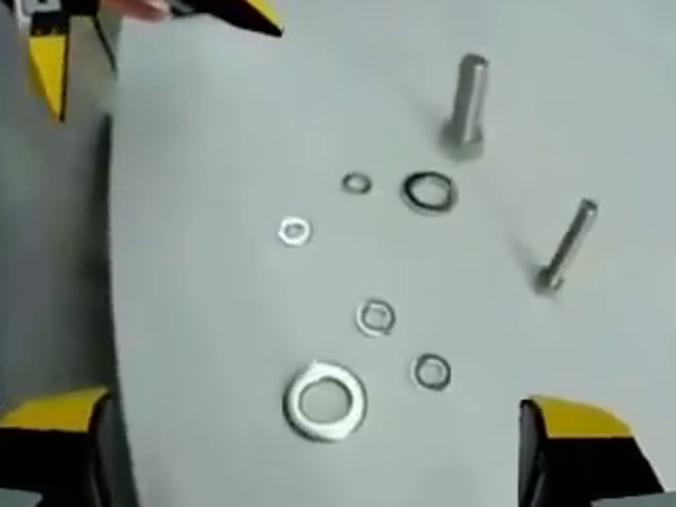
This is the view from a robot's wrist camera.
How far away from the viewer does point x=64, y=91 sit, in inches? Around 6.9 in.
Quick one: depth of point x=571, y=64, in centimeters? Around 37.8 cm.
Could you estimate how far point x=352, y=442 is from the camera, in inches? Around 7.0 in.
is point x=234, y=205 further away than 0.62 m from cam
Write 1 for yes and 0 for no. 0
